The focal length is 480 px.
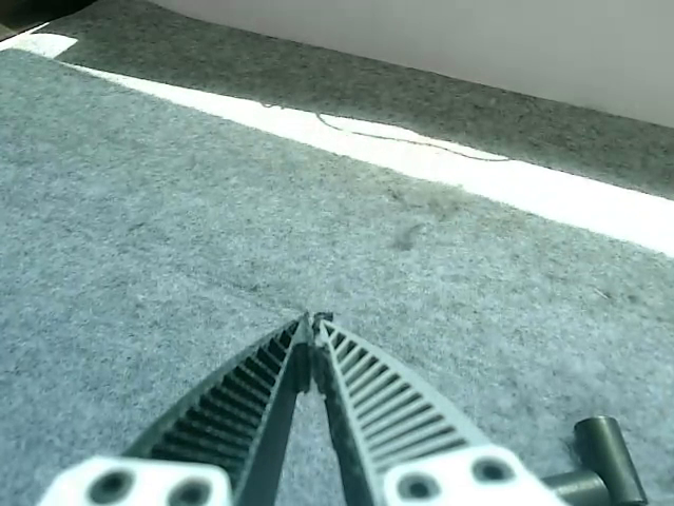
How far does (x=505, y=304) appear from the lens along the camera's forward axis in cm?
26.3

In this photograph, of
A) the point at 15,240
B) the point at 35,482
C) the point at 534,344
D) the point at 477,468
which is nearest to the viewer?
the point at 477,468

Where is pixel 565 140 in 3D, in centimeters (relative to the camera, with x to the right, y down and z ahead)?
(18.1, -8.9, 37.8)

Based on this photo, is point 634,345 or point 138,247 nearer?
point 634,345

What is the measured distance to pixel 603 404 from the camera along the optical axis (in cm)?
22.6

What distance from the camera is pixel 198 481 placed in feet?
0.234

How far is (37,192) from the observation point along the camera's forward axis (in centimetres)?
30.8

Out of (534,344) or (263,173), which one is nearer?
(534,344)

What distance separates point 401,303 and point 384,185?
10.2 cm

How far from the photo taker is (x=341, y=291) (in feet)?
0.866

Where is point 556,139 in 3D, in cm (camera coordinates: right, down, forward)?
(17.4, -9.0, 37.9)

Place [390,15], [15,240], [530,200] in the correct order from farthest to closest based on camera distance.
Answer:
[390,15] > [530,200] > [15,240]

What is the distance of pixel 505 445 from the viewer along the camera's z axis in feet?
0.690

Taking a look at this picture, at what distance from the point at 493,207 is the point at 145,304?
8.83 inches

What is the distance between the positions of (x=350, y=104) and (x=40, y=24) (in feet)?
1.121

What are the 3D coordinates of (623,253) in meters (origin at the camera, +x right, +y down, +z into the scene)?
(0.178, 0.000, 0.296)

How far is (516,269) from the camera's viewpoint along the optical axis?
0.281 meters

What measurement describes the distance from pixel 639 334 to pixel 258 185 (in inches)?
9.55

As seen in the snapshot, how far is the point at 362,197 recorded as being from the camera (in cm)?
32.0

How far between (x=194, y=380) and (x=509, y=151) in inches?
11.01

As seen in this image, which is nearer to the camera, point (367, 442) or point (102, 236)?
point (367, 442)

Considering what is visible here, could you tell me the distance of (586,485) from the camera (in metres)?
0.186

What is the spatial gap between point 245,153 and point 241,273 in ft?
0.380
